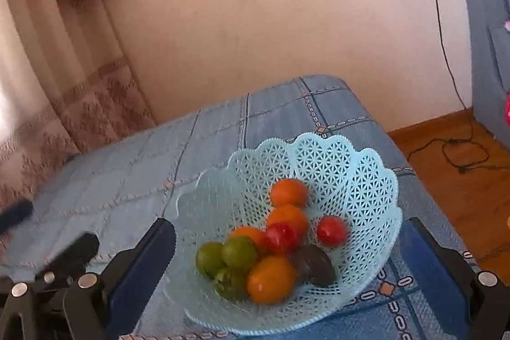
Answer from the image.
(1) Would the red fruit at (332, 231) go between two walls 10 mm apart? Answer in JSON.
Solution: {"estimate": false}
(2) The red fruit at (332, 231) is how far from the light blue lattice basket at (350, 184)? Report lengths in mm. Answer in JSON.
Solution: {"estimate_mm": 57}
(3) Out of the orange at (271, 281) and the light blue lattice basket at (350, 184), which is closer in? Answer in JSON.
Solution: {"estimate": "orange"}
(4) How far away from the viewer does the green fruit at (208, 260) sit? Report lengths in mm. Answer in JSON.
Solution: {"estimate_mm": 217}
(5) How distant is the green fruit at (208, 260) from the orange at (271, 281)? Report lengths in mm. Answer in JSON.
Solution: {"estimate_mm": 59}
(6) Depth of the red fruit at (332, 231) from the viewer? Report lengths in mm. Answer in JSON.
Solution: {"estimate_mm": 230}
